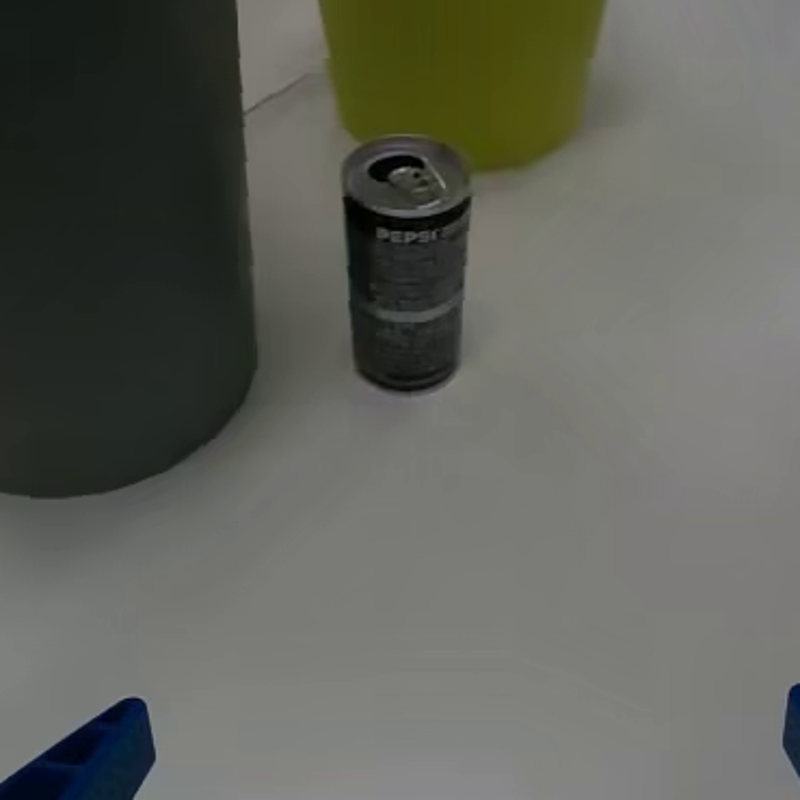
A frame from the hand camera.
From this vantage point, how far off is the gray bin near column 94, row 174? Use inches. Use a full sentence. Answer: The gray bin near column 94, row 174 is at a depth of 9.8 in.
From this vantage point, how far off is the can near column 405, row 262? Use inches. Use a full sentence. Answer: The can near column 405, row 262 is at a depth of 13.4 in.
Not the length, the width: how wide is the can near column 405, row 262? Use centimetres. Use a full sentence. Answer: The real width of the can near column 405, row 262 is roughly 5.0 cm.
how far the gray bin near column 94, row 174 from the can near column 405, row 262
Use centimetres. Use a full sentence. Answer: The direct distance between the gray bin near column 94, row 174 and the can near column 405, row 262 works out to 12.4 cm.
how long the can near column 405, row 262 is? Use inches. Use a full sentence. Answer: From one end to the other, the can near column 405, row 262 is roughly 4.4 in.
